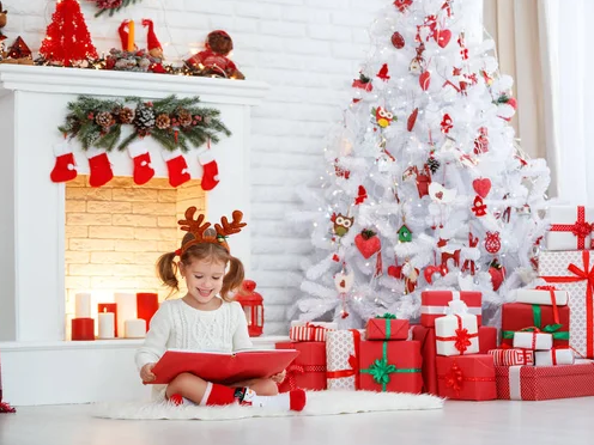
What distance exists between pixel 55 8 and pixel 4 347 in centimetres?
170

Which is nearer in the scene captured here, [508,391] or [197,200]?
[508,391]

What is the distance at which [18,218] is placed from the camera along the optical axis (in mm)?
5305

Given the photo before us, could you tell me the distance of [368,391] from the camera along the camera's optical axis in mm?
4589

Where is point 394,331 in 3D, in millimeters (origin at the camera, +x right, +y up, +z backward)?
(404, -454, -4786)

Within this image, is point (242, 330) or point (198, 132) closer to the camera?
point (242, 330)

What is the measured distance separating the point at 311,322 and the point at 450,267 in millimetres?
692

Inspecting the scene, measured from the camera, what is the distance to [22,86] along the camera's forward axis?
5.30m

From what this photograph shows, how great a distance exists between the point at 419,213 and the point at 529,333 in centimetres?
94

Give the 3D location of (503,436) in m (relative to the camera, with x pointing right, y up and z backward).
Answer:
(0.58, -0.60, -3.26)

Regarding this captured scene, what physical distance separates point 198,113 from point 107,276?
0.94 metres

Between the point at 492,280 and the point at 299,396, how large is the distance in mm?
1707

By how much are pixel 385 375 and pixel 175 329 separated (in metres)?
1.07

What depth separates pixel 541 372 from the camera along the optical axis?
4.57m

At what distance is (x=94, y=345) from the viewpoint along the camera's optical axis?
513cm

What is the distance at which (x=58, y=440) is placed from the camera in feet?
11.1

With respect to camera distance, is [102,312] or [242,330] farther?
[102,312]

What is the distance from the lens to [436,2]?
17.9ft

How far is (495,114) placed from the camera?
548cm

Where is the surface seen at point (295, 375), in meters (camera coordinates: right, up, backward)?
(-0.01, -0.66, -5.02)

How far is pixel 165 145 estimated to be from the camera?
5581mm
